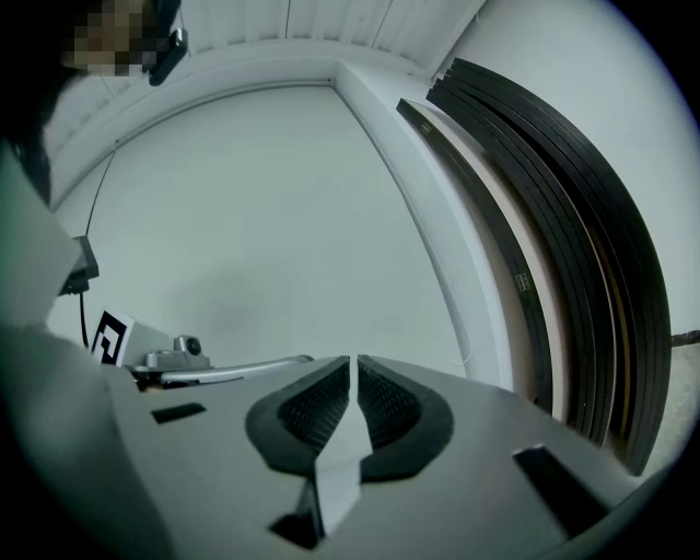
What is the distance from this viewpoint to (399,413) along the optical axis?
0.067 m

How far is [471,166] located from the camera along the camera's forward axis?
44.1 centimetres
